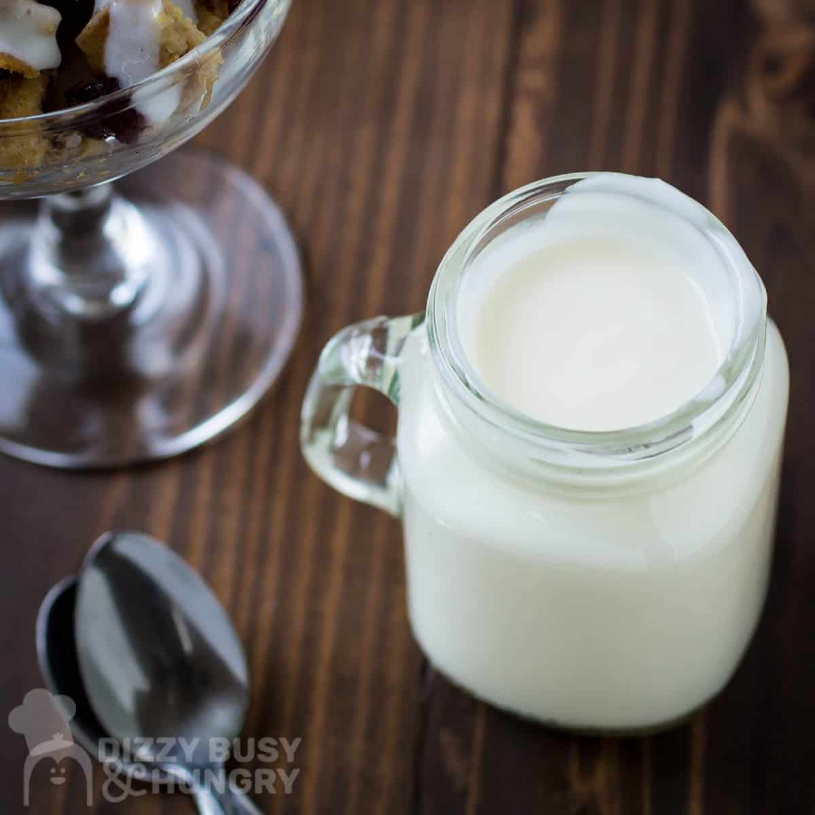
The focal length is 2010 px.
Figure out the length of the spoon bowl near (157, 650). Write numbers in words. five centimetres
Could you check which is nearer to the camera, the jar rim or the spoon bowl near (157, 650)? the jar rim
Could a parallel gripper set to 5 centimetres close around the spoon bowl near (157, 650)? yes
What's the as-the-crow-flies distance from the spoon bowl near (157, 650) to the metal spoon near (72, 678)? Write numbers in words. two centimetres
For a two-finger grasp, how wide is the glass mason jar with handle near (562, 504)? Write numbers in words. eight centimetres
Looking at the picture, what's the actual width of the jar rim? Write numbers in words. five centimetres
